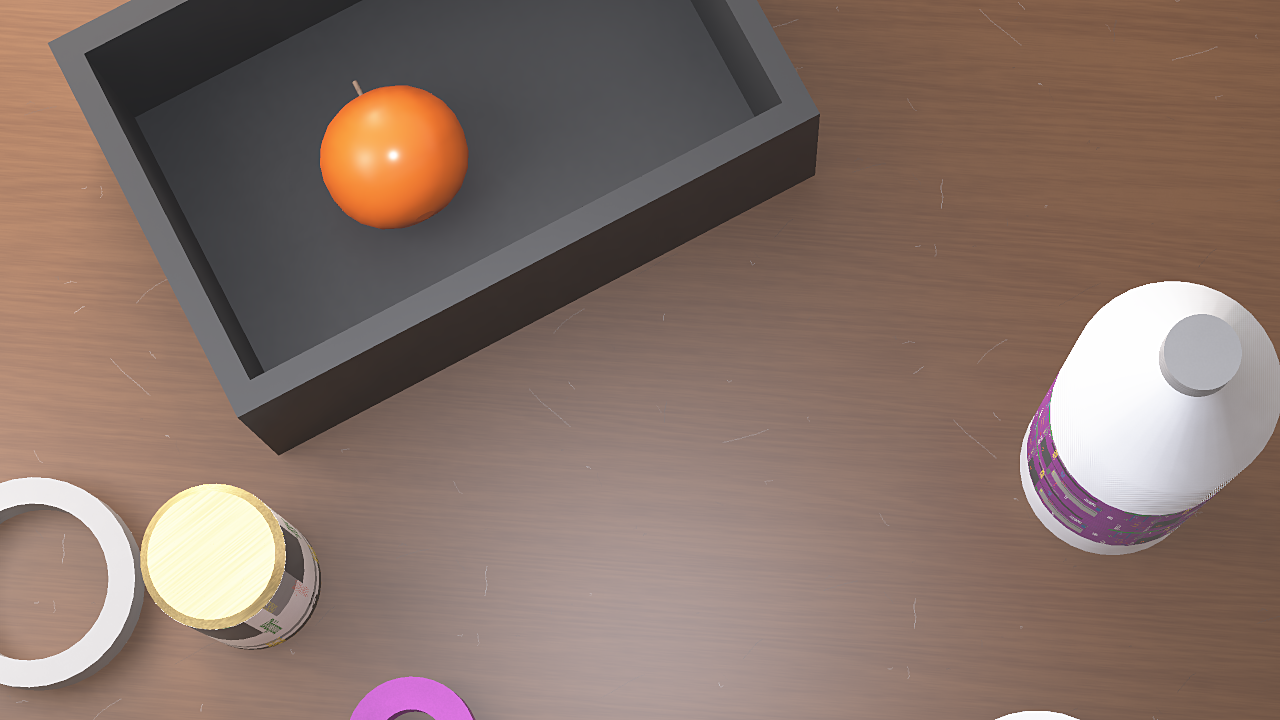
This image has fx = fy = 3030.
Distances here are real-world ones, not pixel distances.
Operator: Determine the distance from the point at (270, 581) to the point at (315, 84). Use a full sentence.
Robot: As the crow flies, the point at (270, 581) to the point at (315, 84) is 1 foot.
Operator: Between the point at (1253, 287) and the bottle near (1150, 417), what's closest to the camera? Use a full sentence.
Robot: The nearer to the camera, of the point at (1253, 287) and the bottle near (1150, 417), is the bottle near (1150, 417).
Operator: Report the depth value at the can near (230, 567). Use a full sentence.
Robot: In this image, the depth of the can near (230, 567) is roughly 4 feet.
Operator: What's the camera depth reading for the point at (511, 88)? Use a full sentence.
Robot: The point at (511, 88) appears at a camera distance of 5 feet.
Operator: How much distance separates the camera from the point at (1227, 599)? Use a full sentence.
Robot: From the lens, the point at (1227, 599) is about 5 feet away.
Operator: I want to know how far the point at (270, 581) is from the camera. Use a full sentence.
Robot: The point at (270, 581) has a depth from the camera of 4 feet.
